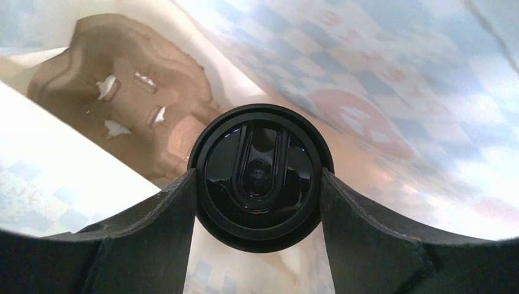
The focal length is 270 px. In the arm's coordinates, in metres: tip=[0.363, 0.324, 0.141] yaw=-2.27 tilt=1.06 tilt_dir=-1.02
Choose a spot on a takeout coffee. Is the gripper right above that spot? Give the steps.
Takeout coffee: pixel (259, 153)
Where the gripper would land: (256, 176)
Gap right in the picture ≈ 0.002 m
Gap up in the picture ≈ 0.013 m
Picture right, in the arm's axes = (cos(yaw), sin(yaw)) = (cos(-2.27), sin(-2.27)) = (-0.644, -0.765)
Picture up, in the arm's axes = (-sin(yaw), cos(yaw)) = (0.765, -0.644)
Move = gap right × picture right + gap up × picture up = 0.002 × (-0.644, -0.765) + 0.013 × (0.765, -0.644) = (0.009, -0.010) m
New position = tip + move = (0.363, 0.324) + (0.009, -0.010) = (0.372, 0.314) m
Length of the move = √(0.009² + (-0.010)²) = 0.013 m
Lined up (within 0.02 m)? 0.013 < 0.02, so yes
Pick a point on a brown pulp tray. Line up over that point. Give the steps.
Brown pulp tray: pixel (123, 62)
Where the gripper would land: (256, 176)
Gap right in the picture ≈ -0.069 m
Gap up in the picture ≈ 0.093 m
Picture right, in the arm's axes = (cos(yaw), sin(yaw)) = (cos(-2.27), sin(-2.27)) = (-0.644, -0.765)
Picture up, in the arm's axes = (-sin(yaw), cos(yaw)) = (0.765, -0.644)
Move = gap right × picture right + gap up × picture up = -0.069 × (-0.644, -0.765) + 0.093 × (0.765, -0.644) = (0.116, -0.007) m
New position = tip + move = (0.363, 0.324) + (0.116, -0.007) = (0.479, 0.317) m
Length of the move = √(0.116² + (-0.007)²) = 0.116 m
Lined up to begin with (within 0.02 m)? 0.116 ≥ 0.02, so no
